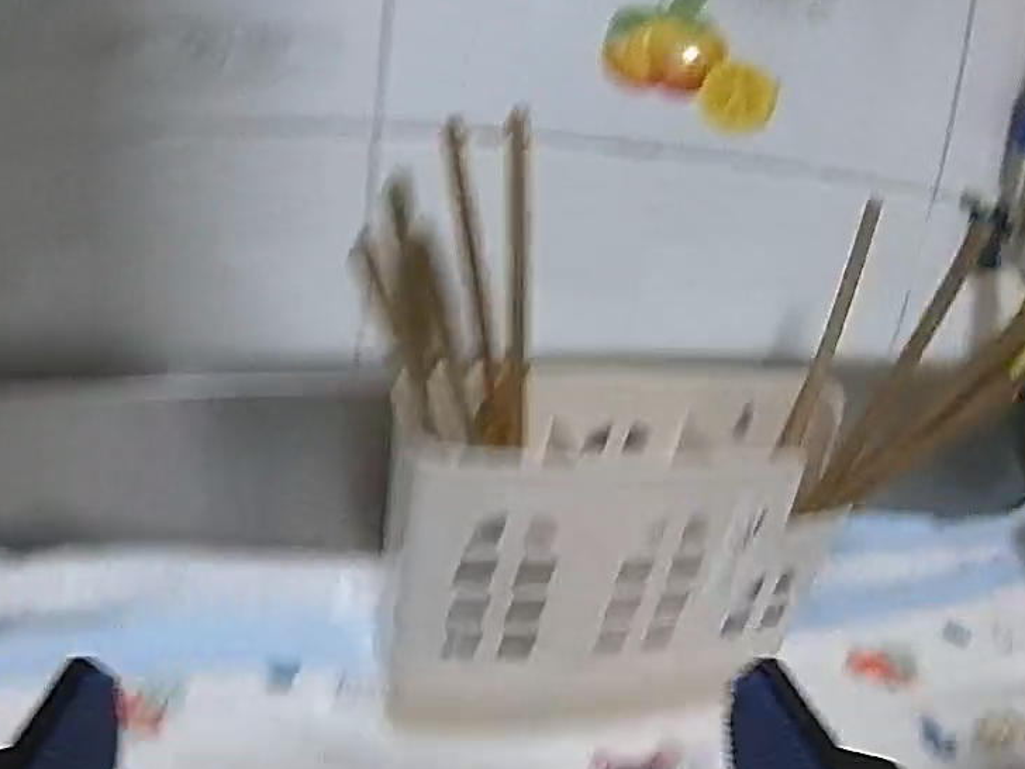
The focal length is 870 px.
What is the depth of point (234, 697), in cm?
36.5
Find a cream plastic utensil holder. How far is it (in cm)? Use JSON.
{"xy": [614, 564], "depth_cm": 32.0}
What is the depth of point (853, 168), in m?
0.42
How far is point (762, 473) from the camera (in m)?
0.31
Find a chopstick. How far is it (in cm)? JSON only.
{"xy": [818, 385], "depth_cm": 36.0}
